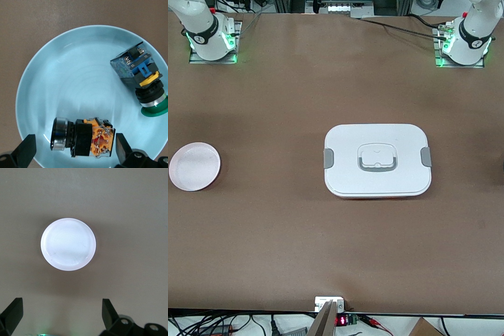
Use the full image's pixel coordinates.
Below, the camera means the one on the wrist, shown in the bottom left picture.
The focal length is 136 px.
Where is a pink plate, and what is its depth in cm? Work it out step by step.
Position in the image: (68, 244)
Edge pixels: (40, 244), (96, 244)
Span in the image = 96 - 40 = 56 px
Actual span ≈ 18.6 cm
Depth = focal length * actual span / span in the image = 136 * 18.6 / 56 = 45.2 cm
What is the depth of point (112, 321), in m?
0.114
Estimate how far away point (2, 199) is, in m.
0.421
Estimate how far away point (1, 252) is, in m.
0.484
